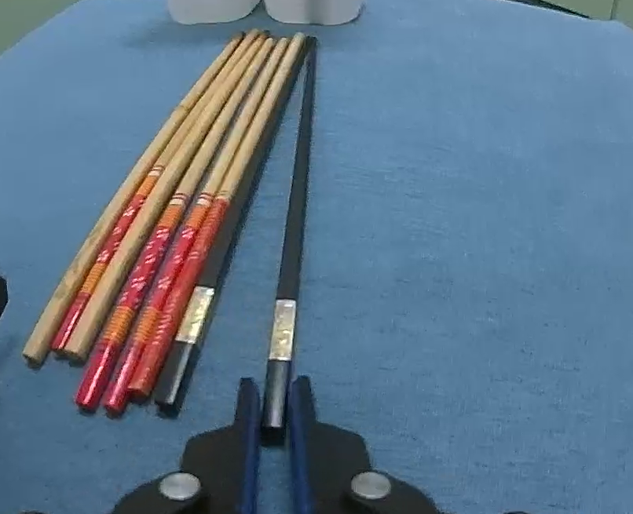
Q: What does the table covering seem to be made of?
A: The table covering seems to be made of fabric.
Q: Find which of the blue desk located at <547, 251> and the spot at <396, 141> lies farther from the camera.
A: The spot at <396, 141>.
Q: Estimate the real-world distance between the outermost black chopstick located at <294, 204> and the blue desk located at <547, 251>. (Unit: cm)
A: 9.4 centimetres.
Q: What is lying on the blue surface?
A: Several chopsticks are lying on the blue surface.
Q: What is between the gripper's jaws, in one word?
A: Chopstick
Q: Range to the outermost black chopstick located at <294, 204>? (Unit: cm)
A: 17.3 centimetres.
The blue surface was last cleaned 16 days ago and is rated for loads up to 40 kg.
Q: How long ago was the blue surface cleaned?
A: The blue surface was last cleaned 16 days ago.
